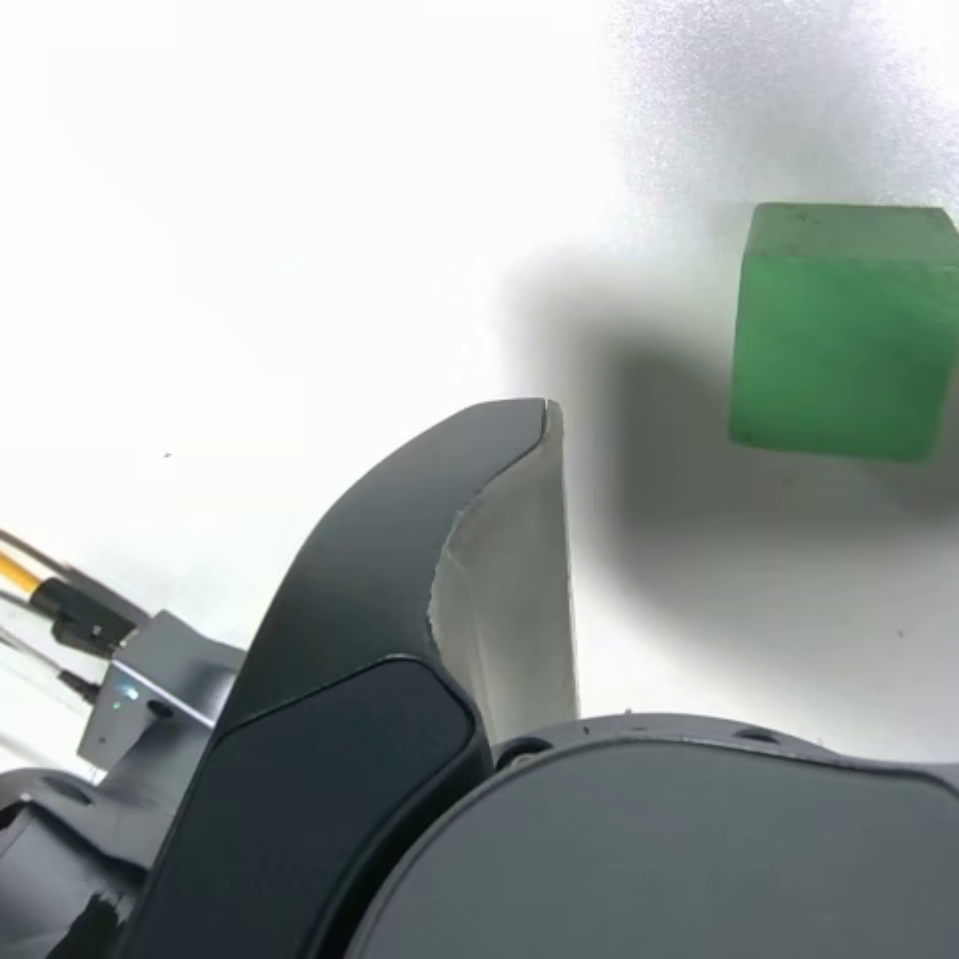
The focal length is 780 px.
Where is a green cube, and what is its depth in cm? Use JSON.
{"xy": [854, 304], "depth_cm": 13.9}
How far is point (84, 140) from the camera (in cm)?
21.1
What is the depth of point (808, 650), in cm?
23.7
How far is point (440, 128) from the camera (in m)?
0.18
